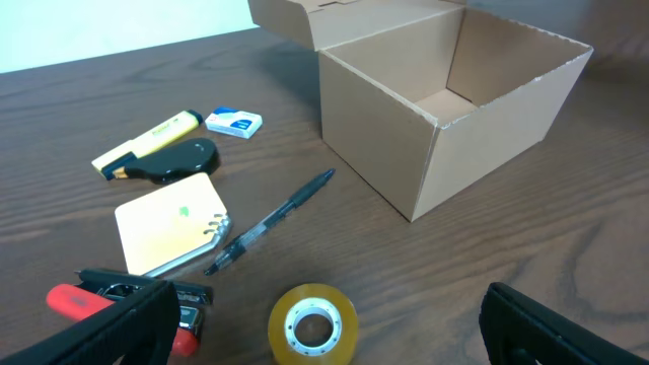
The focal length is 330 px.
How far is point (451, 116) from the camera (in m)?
0.374
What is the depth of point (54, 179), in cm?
31.9
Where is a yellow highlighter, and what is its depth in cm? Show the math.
Location: (140, 146)
Opposite edges: (98, 171), (199, 114)
Apparent span = √((199 − 98)² + (171 − 114)²) = 116 px
Physical span ≈ 11.5 cm
Distance from the camera = focal length × physical span ÷ apparent span = 330 × 11.5 ÷ 116 = 32.7 cm
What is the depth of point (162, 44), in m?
0.535
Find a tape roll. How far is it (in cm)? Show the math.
Location: (309, 299)
Opposite edges: (269, 324), (357, 324)
Apparent span = 357 − 269 = 88 px
Physical span ≈ 5.4 cm
Distance from the camera = focal length × physical span ÷ apparent span = 330 × 5.4 ÷ 88 = 20.3 cm
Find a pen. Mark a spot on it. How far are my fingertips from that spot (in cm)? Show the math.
Where the fingertips would meet: at (324, 299), depth ≈ 9.5 cm
Pen: at (239, 244), depth ≈ 25.7 cm
Ahead = object depth − fingertip depth = 25.7 − 9.5 = 16.2 cm
Right of the fingertips ≈ -6.7 cm
Down from the fingertips ≈ 1.5 cm
Straight-line distance = √(ahead² + right² + down²) = √(16.2² + (-6.7)² + 1.5²) = 17.6 cm
